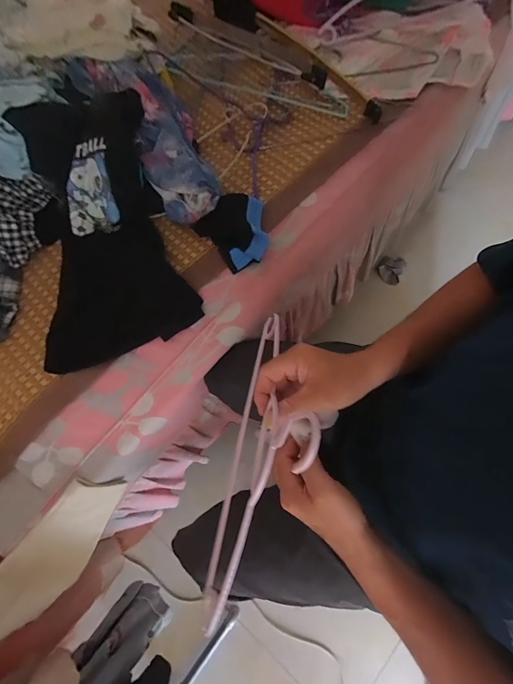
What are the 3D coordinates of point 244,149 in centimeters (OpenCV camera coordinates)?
(-2.0, -36.7, 64.8)

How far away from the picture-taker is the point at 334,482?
1.071 feet

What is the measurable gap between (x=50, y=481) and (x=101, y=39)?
77.1cm

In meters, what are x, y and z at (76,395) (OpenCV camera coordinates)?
(-0.273, 0.085, 0.502)

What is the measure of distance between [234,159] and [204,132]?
0.090 meters

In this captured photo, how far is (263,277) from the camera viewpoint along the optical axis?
0.606 meters

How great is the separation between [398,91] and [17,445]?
0.919 meters

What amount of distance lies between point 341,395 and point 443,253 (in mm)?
1004

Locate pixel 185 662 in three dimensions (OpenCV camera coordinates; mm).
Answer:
(-189, 867, 809)

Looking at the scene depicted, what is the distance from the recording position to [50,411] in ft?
1.635

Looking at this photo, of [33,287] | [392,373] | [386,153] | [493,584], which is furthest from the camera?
[386,153]

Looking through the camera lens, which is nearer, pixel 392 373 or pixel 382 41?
pixel 392 373

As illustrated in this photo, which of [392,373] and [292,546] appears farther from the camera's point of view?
[292,546]

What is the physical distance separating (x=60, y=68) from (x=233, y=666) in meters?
1.424

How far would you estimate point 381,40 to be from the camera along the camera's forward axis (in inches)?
26.79

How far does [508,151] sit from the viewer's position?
3.412 ft

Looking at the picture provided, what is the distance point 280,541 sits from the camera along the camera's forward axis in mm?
462

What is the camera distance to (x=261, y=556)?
44.0 centimetres

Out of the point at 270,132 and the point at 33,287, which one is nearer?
the point at 33,287

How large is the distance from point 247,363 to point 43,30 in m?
0.728

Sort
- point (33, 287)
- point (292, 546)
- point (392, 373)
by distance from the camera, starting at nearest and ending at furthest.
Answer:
point (392, 373), point (292, 546), point (33, 287)

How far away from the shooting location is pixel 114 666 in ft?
1.539

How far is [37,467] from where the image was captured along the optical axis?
48.7 cm
